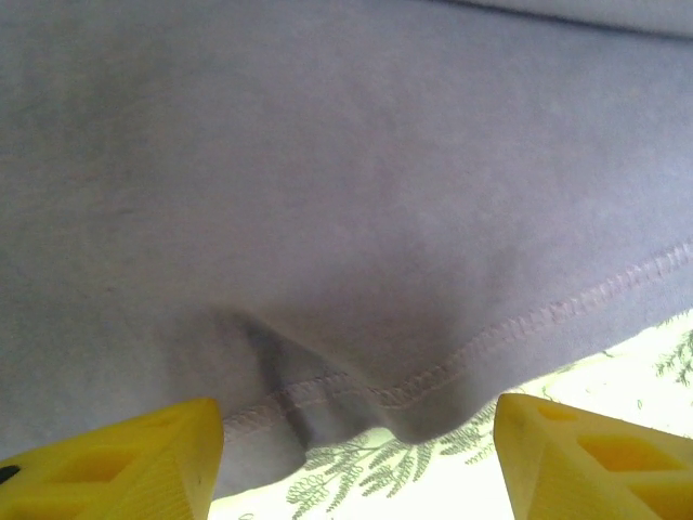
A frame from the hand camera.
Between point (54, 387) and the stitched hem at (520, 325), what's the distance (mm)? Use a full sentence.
The vector from point (54, 387) to the stitched hem at (520, 325) has a length of 135 millimetres.
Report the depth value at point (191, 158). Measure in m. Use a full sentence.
From the lens, point (191, 158) is about 0.114 metres away.
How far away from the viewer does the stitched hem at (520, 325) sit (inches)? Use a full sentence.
The stitched hem at (520, 325) has a depth from the camera of 4.7 inches.
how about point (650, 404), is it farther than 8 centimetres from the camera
yes
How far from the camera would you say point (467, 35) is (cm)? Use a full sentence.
Point (467, 35) has a depth from the camera of 11.1 centimetres.
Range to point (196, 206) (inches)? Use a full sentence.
From the lens, point (196, 206) is about 4.5 inches away.
